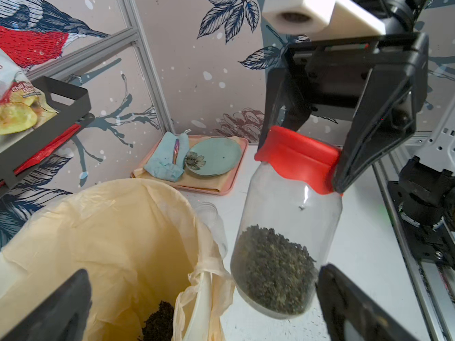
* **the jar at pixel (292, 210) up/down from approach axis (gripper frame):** 0.024 m down.
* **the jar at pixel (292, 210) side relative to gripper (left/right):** Right.
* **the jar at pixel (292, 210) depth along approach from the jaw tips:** 0.065 m.
